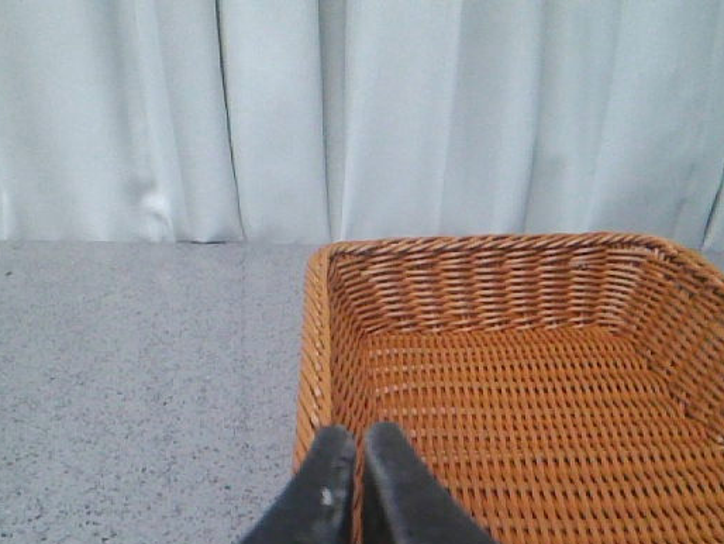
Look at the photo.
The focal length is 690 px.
how far forward must the claw go to be level with the brown basket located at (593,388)
Tell me briefly.
Answer: That'd be 262 millimetres.
Figure out whether the brown basket lies left or right of the hand. Tell me briefly.
Answer: Looks like right.
